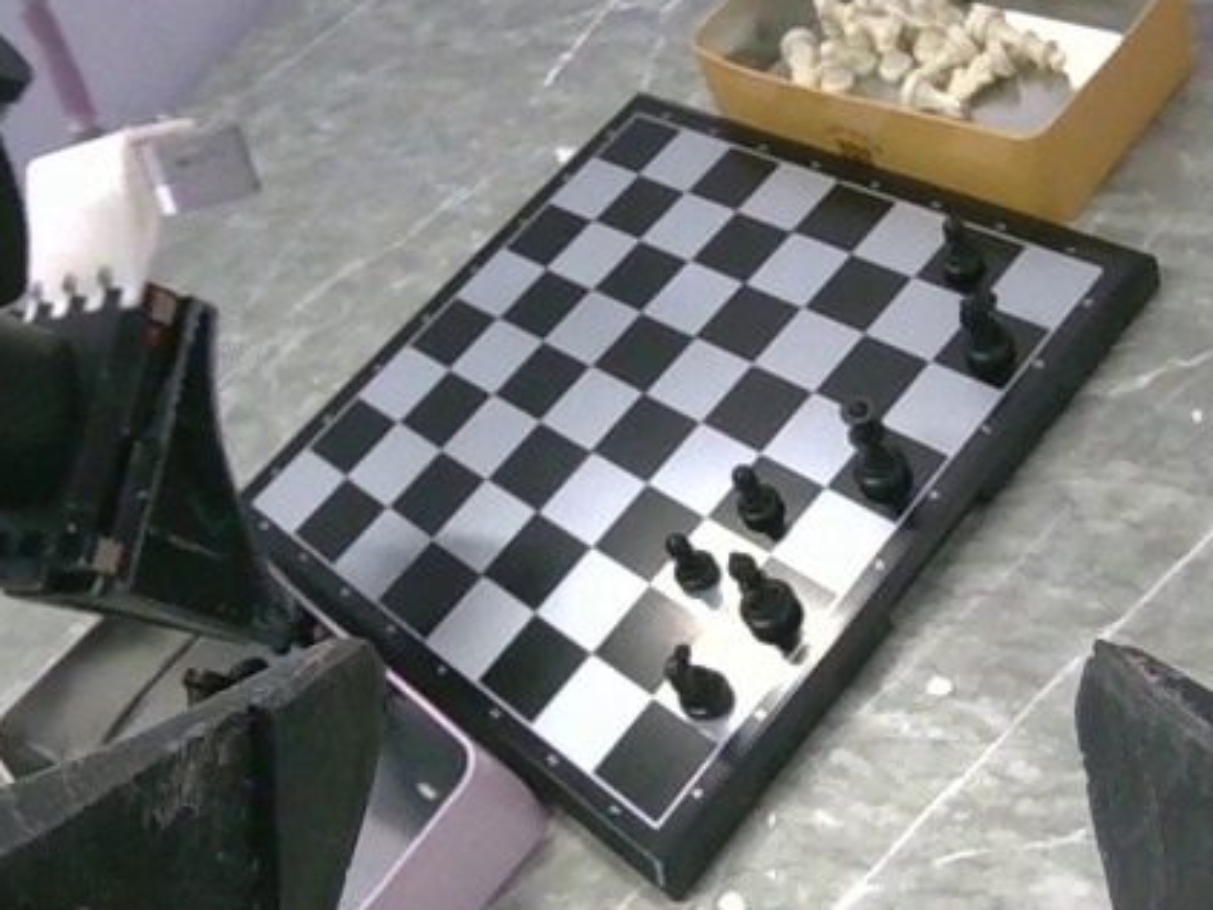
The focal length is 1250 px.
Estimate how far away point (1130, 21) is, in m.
0.526
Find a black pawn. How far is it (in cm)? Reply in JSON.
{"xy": [883, 473], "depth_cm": 42.8}
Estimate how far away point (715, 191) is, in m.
0.550
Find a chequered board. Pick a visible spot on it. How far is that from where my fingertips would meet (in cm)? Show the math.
Where the fingertips would meet: at (725, 680), depth ≈ 14.9 cm
Chequered board: at (704, 298), depth ≈ 51.4 cm
Ahead = object depth - fingertip depth = 51.4 - 14.9 = 36.5 cm
Right of the fingertips ≈ -2.3 cm
Down from the fingertips ≈ -11.1 cm
Total distance = √(ahead² + right² + down²) = √(36.5² + (-2.3)² + (-11.1)²) = 38.2 cm
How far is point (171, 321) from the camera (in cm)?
38.6
